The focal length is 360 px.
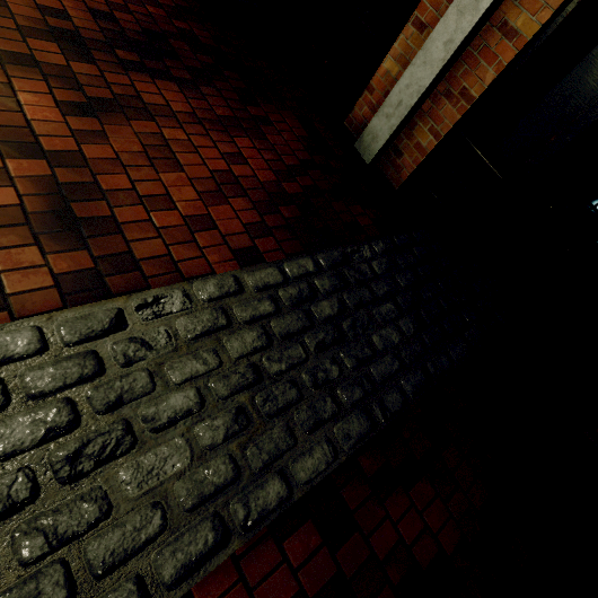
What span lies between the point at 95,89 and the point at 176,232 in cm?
131

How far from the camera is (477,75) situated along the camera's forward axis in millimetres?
3141

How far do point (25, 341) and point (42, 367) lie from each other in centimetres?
14

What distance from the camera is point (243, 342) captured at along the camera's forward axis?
6.64 ft

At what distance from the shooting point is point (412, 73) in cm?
339

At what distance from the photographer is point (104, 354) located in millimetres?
1654

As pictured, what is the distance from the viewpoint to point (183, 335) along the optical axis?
1881mm

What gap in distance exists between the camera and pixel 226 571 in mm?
1453

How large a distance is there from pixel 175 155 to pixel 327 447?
7.27 ft

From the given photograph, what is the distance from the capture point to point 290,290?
7.89 feet

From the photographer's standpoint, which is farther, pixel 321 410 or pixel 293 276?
pixel 293 276

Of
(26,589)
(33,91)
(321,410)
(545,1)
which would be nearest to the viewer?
(26,589)

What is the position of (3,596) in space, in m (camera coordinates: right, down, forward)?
(-0.93, 0.93, 1.14)

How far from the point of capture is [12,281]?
1.66 metres

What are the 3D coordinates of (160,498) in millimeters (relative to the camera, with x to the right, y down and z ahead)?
(-560, 807, 1464)

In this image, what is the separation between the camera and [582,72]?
109 inches

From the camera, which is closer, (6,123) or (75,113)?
(6,123)

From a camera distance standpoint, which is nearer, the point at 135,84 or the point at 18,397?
the point at 18,397

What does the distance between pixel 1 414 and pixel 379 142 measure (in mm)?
3766

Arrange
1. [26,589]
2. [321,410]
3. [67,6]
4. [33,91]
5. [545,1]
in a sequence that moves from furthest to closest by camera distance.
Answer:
[67,6]
[545,1]
[33,91]
[321,410]
[26,589]

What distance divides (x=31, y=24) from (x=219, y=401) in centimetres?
302

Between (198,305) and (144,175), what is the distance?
1009mm

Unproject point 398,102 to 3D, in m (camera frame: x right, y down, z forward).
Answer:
(0.98, -1.94, 3.55)
